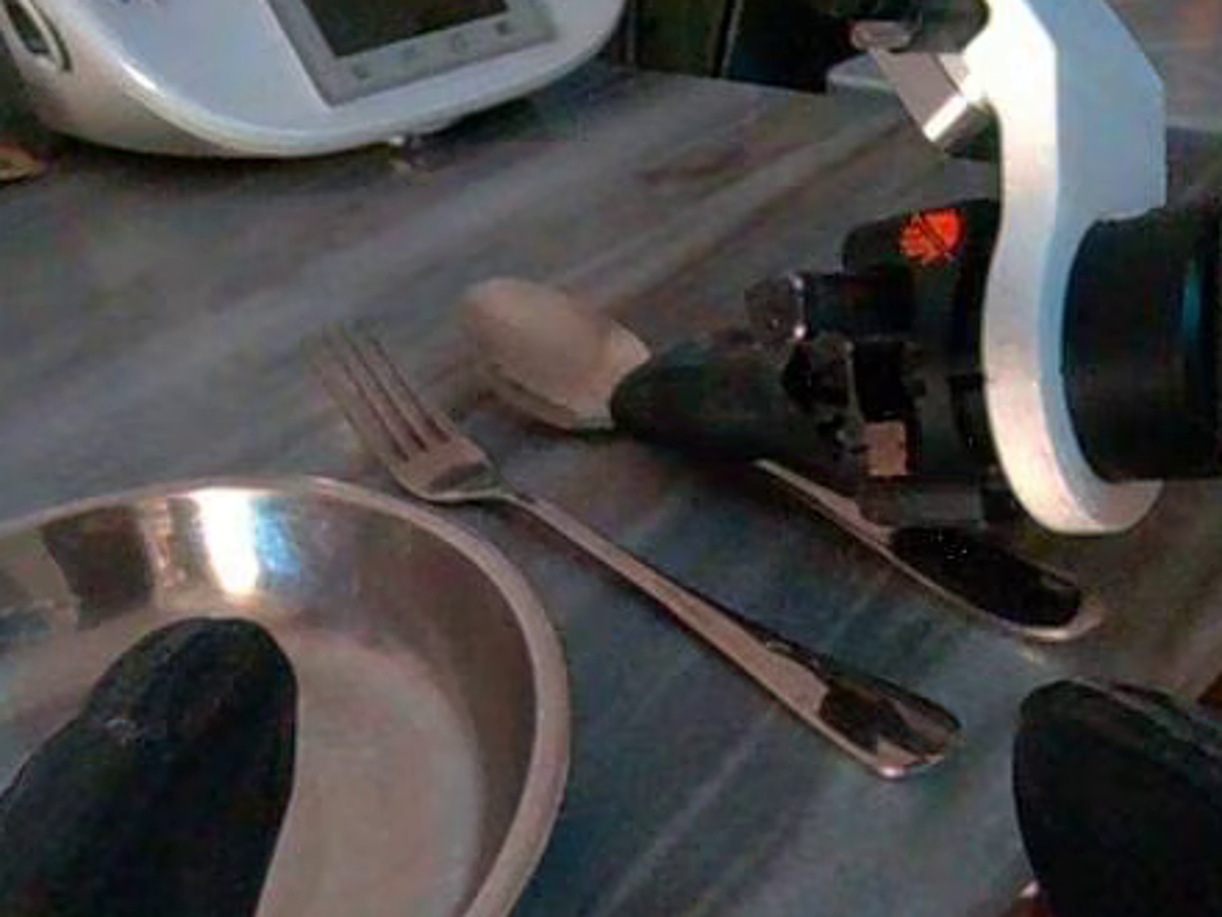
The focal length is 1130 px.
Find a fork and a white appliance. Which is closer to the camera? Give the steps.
Fork: pixel (884, 726), depth ≈ 19.7 cm
White appliance: pixel (156, 59), depth ≈ 42.5 cm
Comparison: 19.7 < 42.5
Closer to the camera: fork
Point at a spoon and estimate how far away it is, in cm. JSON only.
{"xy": [556, 359], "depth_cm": 29.7}
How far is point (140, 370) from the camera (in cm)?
34.9
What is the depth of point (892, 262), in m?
0.203
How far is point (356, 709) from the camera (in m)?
0.208
